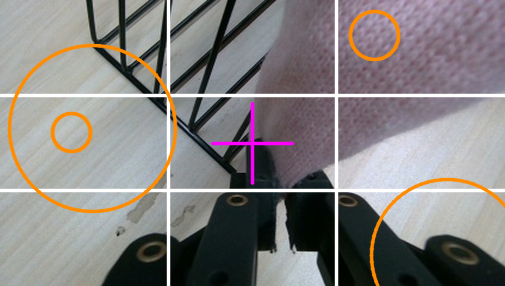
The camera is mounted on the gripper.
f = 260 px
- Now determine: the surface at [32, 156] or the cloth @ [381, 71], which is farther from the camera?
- The surface at [32, 156] is the farther one.
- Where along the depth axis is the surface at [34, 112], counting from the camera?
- Close to 178 millimeters.
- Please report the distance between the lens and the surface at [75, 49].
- Roughly 190 millimeters.
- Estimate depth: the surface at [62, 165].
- I'd say 171 millimeters.
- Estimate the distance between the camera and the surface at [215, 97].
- Roughly 188 millimeters.
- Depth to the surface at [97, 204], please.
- That's 167 millimeters.
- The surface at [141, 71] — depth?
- 189 millimeters or so.
